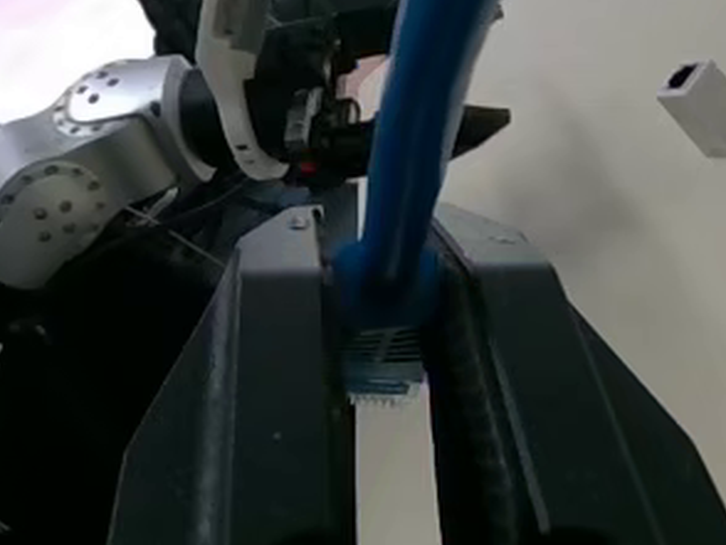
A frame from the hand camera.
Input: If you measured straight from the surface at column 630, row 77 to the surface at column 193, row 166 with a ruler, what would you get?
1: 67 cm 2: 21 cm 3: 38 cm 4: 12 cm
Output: 2
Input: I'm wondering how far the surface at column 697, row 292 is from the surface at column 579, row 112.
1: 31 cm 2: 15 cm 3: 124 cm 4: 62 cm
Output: 2
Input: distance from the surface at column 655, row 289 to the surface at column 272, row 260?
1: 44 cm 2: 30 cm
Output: 2
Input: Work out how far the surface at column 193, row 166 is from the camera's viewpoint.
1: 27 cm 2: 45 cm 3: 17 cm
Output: 2
